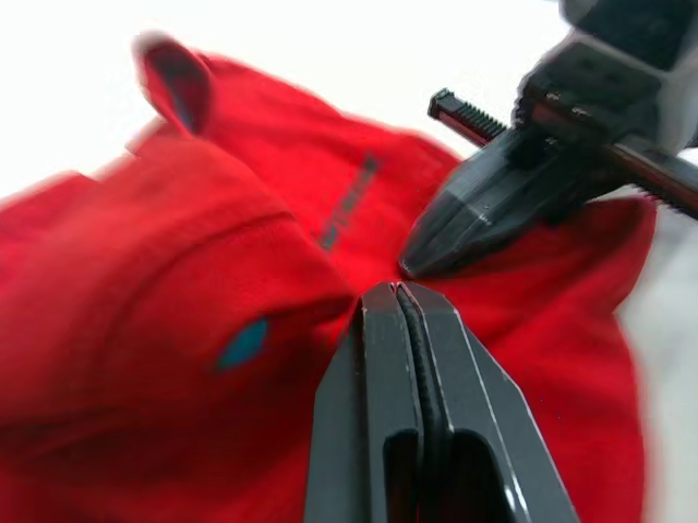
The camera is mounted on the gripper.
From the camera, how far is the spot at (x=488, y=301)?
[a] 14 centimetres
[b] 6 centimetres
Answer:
a
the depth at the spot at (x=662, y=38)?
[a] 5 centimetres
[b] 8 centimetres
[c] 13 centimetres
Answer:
c
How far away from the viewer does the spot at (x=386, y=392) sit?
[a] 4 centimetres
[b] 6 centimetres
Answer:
b
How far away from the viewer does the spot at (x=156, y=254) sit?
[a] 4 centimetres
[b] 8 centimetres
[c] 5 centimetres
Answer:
b
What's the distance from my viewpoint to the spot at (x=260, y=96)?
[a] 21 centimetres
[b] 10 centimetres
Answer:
a
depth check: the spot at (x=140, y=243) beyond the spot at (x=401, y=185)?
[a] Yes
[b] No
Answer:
b
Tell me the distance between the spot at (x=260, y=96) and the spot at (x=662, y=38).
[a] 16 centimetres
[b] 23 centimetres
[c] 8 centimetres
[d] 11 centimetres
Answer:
a
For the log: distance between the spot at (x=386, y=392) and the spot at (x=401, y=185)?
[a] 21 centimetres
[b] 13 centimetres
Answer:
b
